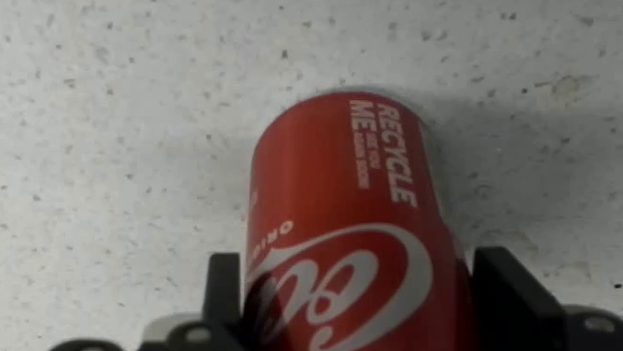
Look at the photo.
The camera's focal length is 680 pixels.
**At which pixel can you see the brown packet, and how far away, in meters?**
I can't answer that: there isn't a brown packet in the photo.

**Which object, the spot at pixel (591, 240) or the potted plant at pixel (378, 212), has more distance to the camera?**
This image doesn't seem to have a potted plant in it.

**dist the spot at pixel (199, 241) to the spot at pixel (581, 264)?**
0.135 m.

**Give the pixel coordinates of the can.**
(343, 165)

